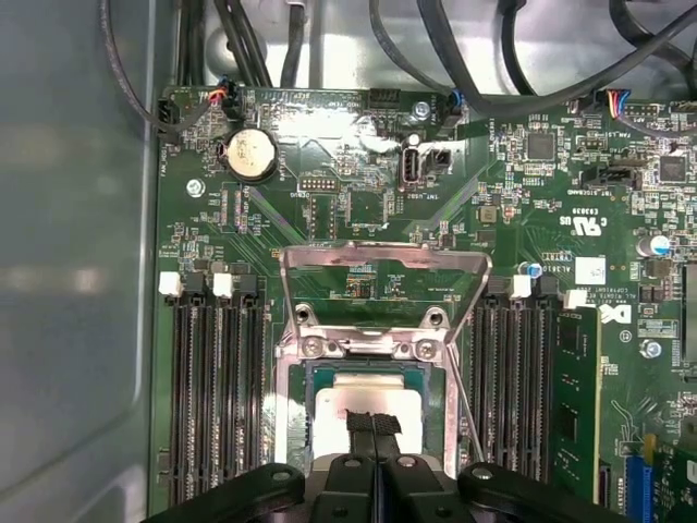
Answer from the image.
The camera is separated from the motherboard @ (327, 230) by 18 centimeters.
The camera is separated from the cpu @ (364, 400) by 17 centimeters.
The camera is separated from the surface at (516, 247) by 19 centimeters.
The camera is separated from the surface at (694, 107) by 19 centimeters.
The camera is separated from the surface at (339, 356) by 18 centimeters.
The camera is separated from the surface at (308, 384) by 18 centimeters.
